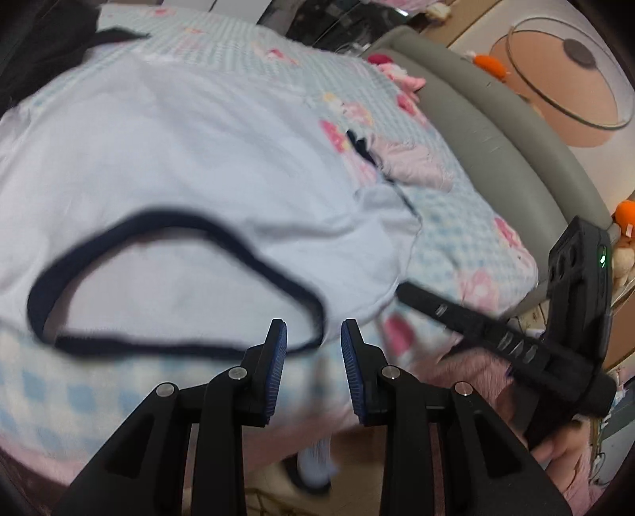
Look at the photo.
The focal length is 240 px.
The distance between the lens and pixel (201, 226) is 15.7 cm.
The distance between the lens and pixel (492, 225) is 45.4 cm.
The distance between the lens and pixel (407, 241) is 26.2 cm.
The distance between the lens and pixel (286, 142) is 29.0 cm.
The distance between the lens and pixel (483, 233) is 39.2 cm.
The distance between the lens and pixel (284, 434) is 13.4 cm.
